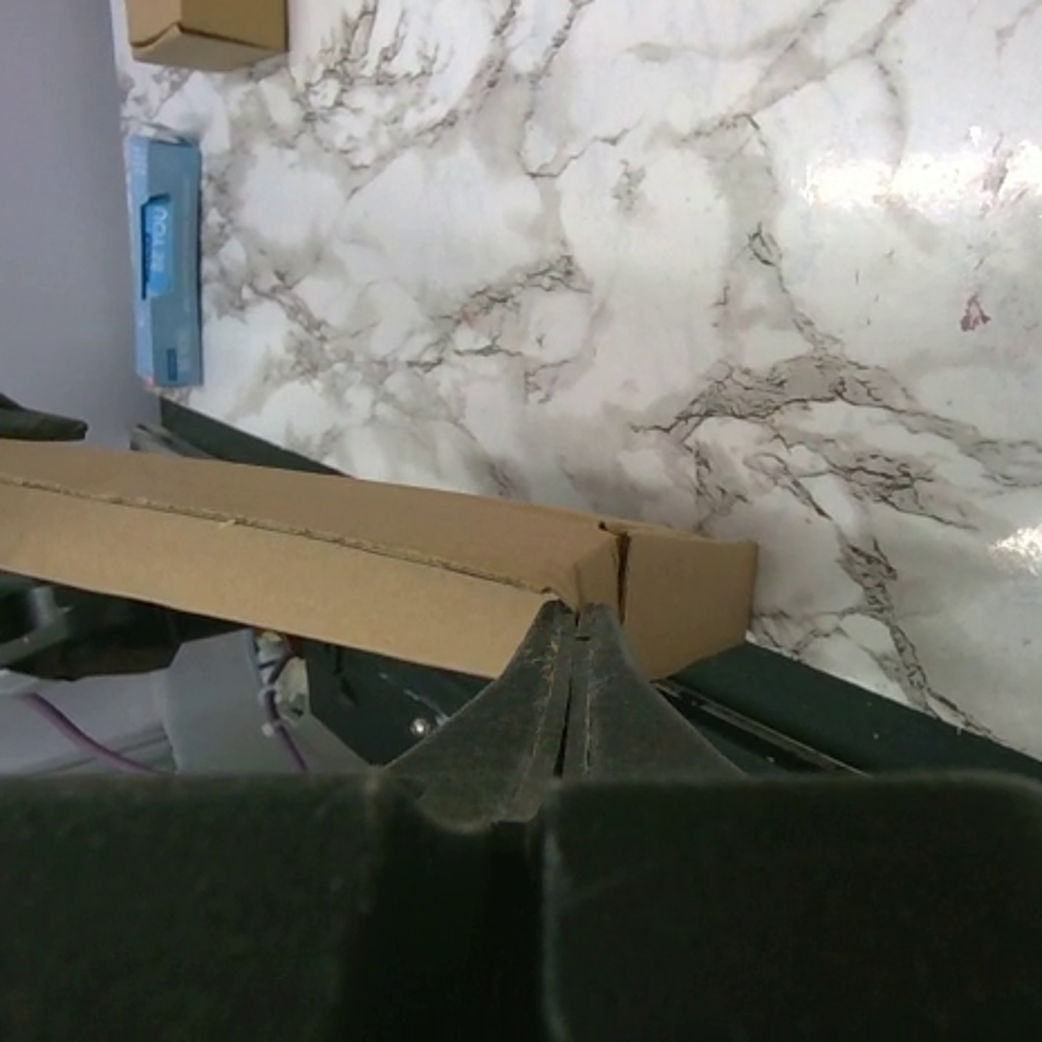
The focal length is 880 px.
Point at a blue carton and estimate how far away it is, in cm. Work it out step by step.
Pixel: (162, 166)
Endpoints: (163, 137), (163, 386)
Span in the image = 386 - 137 = 249 px
Physical span ~ 16.1 cm
Depth = focal length * physical span / span in the image = 880 * 16.1 / 249 = 56.9 cm
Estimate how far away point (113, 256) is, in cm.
70.6
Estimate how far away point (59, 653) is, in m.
0.448
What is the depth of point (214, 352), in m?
0.595
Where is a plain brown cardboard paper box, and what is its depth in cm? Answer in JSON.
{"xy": [426, 577], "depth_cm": 16.5}
